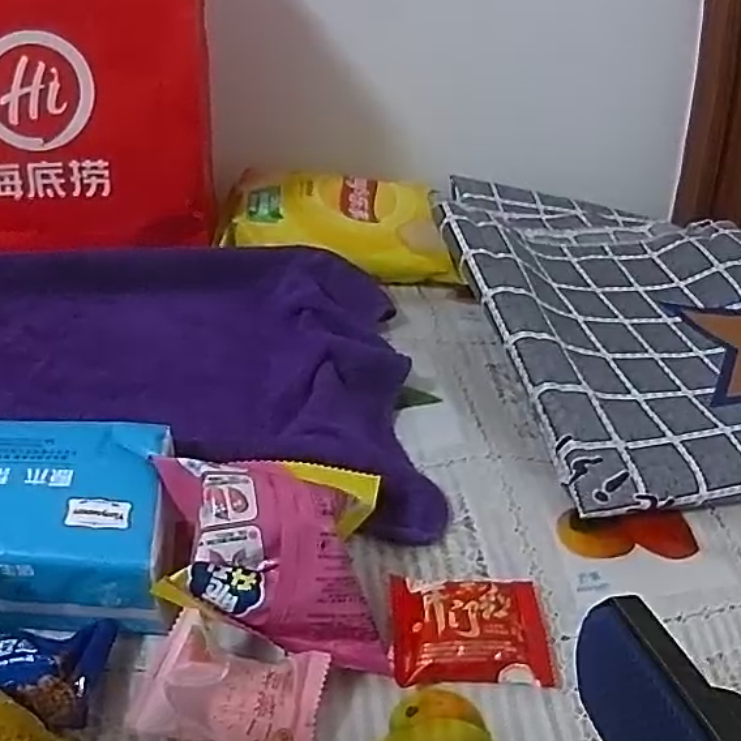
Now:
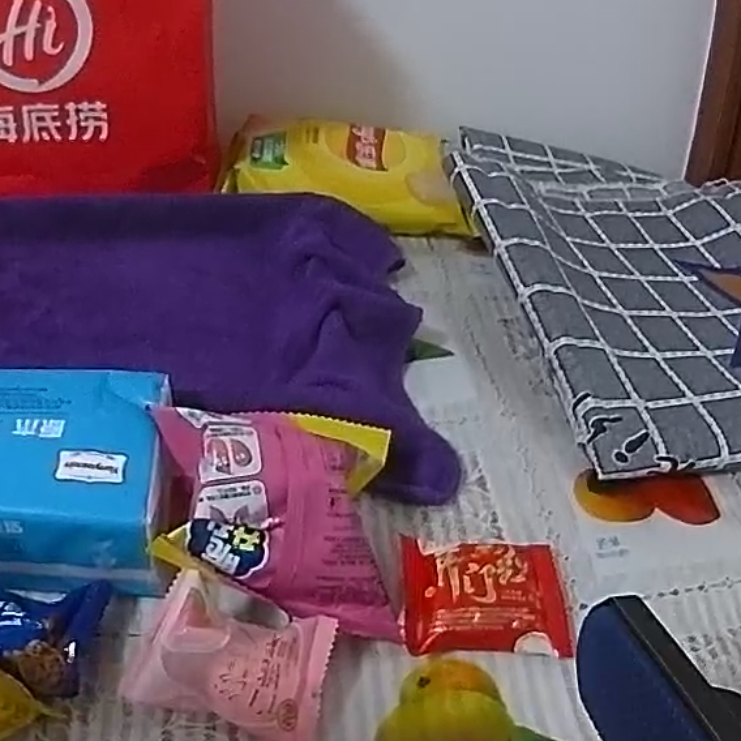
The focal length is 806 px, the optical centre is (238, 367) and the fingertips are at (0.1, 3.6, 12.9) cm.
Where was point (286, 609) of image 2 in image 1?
[281, 645]
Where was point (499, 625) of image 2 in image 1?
[482, 657]
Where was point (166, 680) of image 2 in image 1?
[169, 711]
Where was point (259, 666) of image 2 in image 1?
[256, 697]
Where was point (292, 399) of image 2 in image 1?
[286, 448]
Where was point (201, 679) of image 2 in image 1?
[202, 710]
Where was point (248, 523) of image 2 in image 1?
[245, 565]
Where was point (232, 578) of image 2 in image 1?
[231, 616]
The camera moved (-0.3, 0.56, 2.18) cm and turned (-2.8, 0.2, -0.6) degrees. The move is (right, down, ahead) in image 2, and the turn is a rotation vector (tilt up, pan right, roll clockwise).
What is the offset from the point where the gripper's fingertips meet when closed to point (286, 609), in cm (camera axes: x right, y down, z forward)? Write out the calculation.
Match in image 1: (281, 645)
Lens distortion: small
Without the rotation = (281, 645) rotated by (2.8, -0.2, 0.6) degrees = (275, 602)
Disparity in x = 275 - 286 = -11 px
Pixels from centre = 275 - 238 = 37 px
Depth = (focal length · move right - pixels from centre · move ahead) / disparity = (806 · (-0.3) - 37 · 2.18) / (-11) = (-241.8 - 80.66) / (-11) = -322.46 / (-11) = 29.3 cm
Right of the camera ≈ 1.8 cm
Down from the camera ≈ 9.1 cm
From the fingertips = (right, down, depth) - fingertips = (1.8, 9.1, 29.3) - (0.1, 3.6, 12.9) = (1.7, 5.5, 16.4) cm
Between the fingers? no
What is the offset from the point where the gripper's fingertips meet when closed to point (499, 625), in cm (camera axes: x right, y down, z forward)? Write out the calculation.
Match in image 1: (482, 657)
Lens distortion: large, but it mostly cancels out here
Without the rotation = (482, 657) rotated by (2.8, -0.2, 0.6) degrees = (472, 615)
Disparity in x = 472 - 499 = -27 px
Pixels from centre = 472 - 238 = 234 px
Depth = (focal length · move right - pixels from centre · move ahead) / disparity = (806 · (-0.3) - 234 · 2.18) / (-27) = (-241.8 - 510.12) / (-27) = -751.92 / (-27) = 27.8 cm
Right of the camera ≈ 9.7 cm
Down from the camera ≈ 9.6 cm
From the fingertips = (right, down, depth) - fingertips = (9.7, 9.6, 27.8) - (0.1, 3.6, 12.9) = (9.6, 6.0, 14.9) cm
Between the fingers? no
